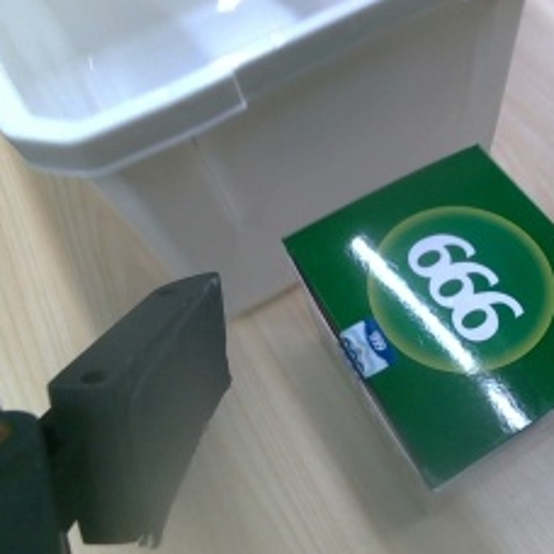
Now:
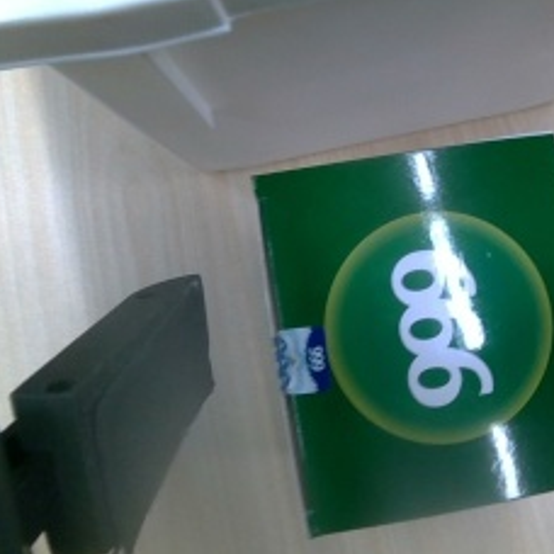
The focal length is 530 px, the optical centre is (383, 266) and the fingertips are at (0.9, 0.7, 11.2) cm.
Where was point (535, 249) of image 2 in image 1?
[508, 213]
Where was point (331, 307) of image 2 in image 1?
[373, 299]
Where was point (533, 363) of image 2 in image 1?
[544, 285]
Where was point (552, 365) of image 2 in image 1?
out of view
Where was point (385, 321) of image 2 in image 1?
[418, 293]
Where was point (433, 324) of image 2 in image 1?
[455, 283]
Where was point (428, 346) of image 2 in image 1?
[459, 298]
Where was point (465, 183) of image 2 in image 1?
[437, 187]
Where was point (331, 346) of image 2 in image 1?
[384, 327]
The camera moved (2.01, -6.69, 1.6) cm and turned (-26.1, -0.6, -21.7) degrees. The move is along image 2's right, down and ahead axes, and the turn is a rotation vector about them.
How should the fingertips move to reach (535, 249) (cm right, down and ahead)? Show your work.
In image 1: (508, 213)
Lens distortion: small
Corrected for the turn = (508, 213) rotated by (26.1, 0.6, 21.7) degrees = (594, 8)
Disparity in y = 8 - 249 = -241 px
Pixels from centre = 8 - 266 = -258 px
Depth = (focal length × move down - pixels from centre × move ahead) / disparity = (530 × (-6.69) - (-258) × 1.6) / (-241) = (-3545.7 - (-412.8)) / (-241) = -3132.9 / (-241) = 13.0 cm
Right of the camera = (x - centre x) × depth / focal length = (535 - 383) × 13.0 / 530 = 3.7 cm
Down from the camera = (y - centre y) × depth / focal length = (249 - 266) × 13.0 / 530 = -0.4 cm
Offset = (right, down, depth) - fingertips = (3.7, -0.4, 13.0) - (0.9, 0.7, 11.2) = (2.8, -1.1, 1.8) cm
Between the fingers? no
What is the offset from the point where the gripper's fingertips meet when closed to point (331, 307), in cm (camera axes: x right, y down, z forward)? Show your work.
In image 1: (373, 299)
Lens distortion: small
Corrected for the turn = (373, 299) rotated by (26.1, 0.6, 21.7) degrees = (414, 47)
Disparity in y = 47 - 307 = -260 px
Pixels from centre = 47 - 266 = -219 px
Depth = (focal length × move down - pixels from centre × move ahead) / disparity = (530 × (-6.69) - (-219) × 1.6) / (-260) = (-3545.7 - (-350.4)) / (-260) = -3195.3 / (-260) = 12.3 cm
Right of the camera = (x - centre x) × depth / focal length = (331 - 383) × 12.3 / 530 = -1.2 cm
Down from the camera = (y - centre y) × depth / focal length = (307 - 266) × 12.3 / 530 = 1.0 cm
Offset = (right, down, depth) - fingertips = (-1.2, 1.0, 12.3) - (0.9, 0.7, 11.2) = (-2.1, 0.3, 1.1) cm
Between the fingers? maybe
